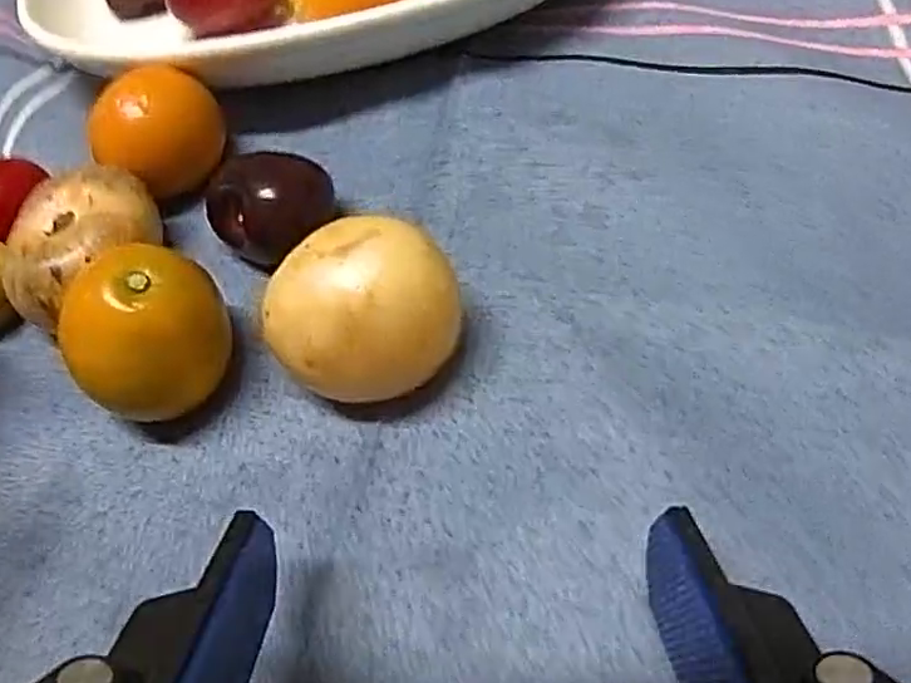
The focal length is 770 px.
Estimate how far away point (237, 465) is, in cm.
15.3
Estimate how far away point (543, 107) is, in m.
0.206
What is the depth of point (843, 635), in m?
0.115
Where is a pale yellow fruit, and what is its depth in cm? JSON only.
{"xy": [364, 308], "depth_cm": 13.7}
